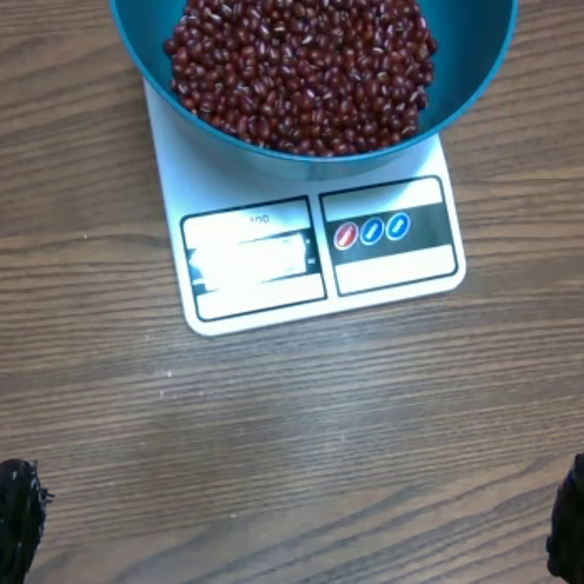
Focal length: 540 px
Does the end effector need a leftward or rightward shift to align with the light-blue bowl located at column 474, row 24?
right
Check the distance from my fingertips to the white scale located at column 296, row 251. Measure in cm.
approx. 20.0 centimetres
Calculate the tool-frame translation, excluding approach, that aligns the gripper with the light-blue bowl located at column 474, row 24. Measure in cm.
7.7 centimetres right, 7.8 centimetres up
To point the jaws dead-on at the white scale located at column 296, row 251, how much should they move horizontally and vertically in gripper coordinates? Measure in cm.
0.5 centimetres left, 3.0 centimetres down
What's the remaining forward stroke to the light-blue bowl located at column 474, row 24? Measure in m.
approx. 0.207 metres
